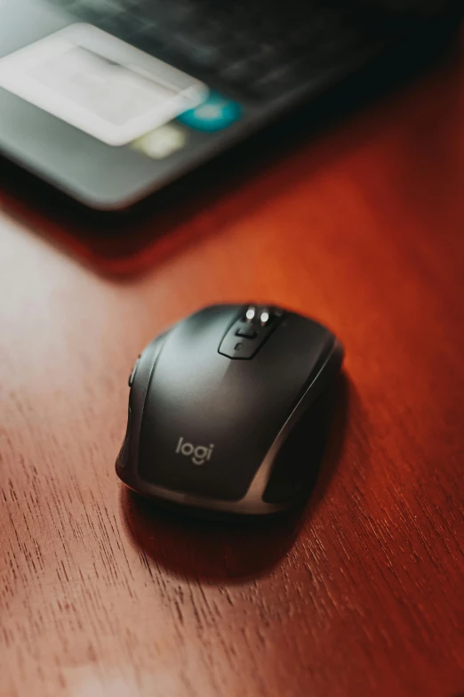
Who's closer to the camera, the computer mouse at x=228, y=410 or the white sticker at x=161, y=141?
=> The computer mouse
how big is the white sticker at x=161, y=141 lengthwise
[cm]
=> 2.4cm
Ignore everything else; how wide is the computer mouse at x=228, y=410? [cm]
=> 7.4cm
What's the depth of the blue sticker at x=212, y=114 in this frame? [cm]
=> 50.6cm
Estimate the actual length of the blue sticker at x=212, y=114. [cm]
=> 3.0cm
